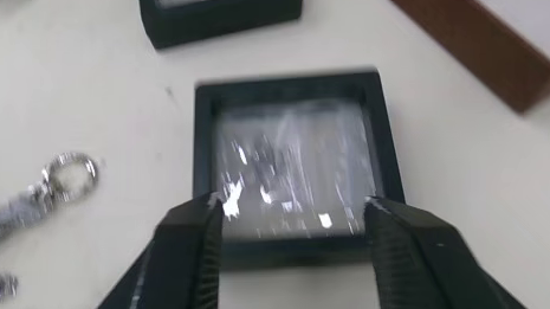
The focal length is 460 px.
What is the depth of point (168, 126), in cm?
17.8
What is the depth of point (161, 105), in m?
0.182
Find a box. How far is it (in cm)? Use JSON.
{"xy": [295, 150], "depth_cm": 16.7}
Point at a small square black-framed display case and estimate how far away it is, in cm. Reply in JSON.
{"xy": [267, 2], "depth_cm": 18.7}
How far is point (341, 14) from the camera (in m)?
0.197
